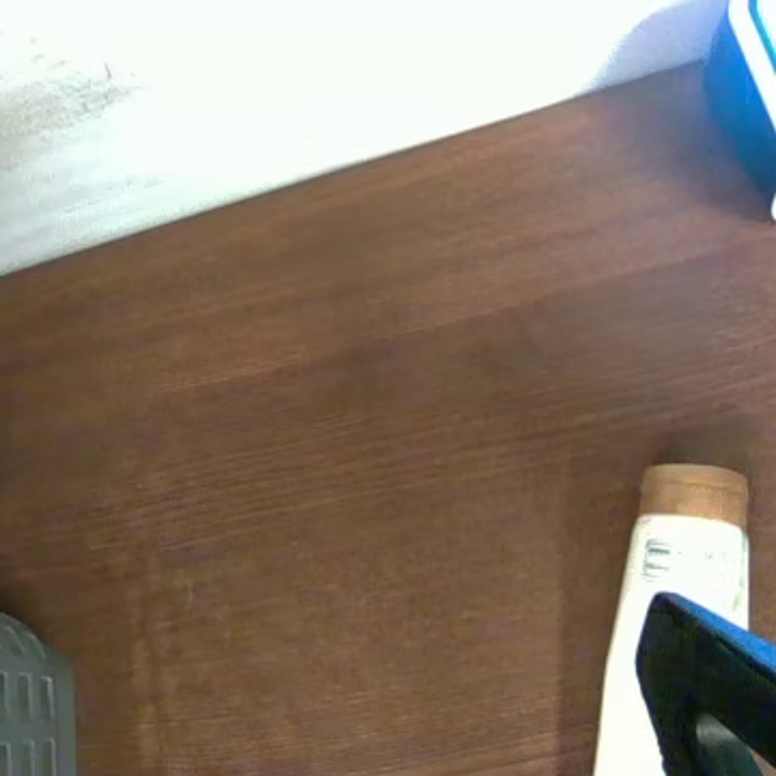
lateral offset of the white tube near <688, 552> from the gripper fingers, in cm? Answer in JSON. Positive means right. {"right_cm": 18.6}
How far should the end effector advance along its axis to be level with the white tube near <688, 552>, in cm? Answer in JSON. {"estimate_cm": 19.4}
